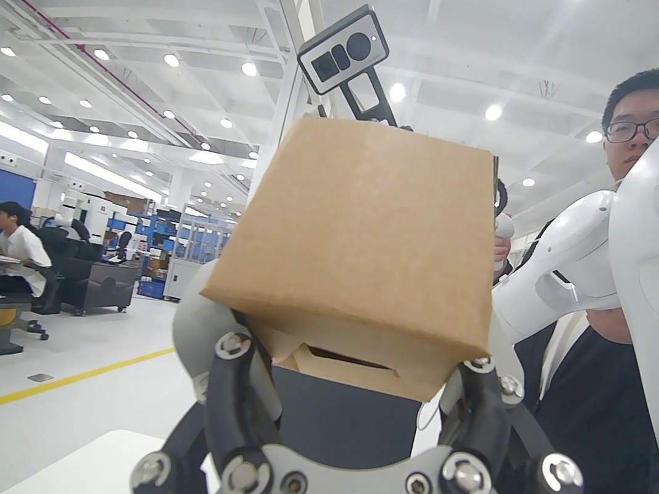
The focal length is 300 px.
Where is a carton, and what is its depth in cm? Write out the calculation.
Position in the image: (357, 260)
Endpoints: (240, 223), (490, 285)
Size in the image = sqrt((490 - 240)^2 + (285 - 223)^2) = 258 px
Real size: about 8.3 cm
Depth = focal length * real size / size in the image = 300 * 8.3 / 258 = 9.7 cm
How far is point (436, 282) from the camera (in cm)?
8.8
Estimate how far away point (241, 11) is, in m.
2.88
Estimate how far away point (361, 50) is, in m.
0.21
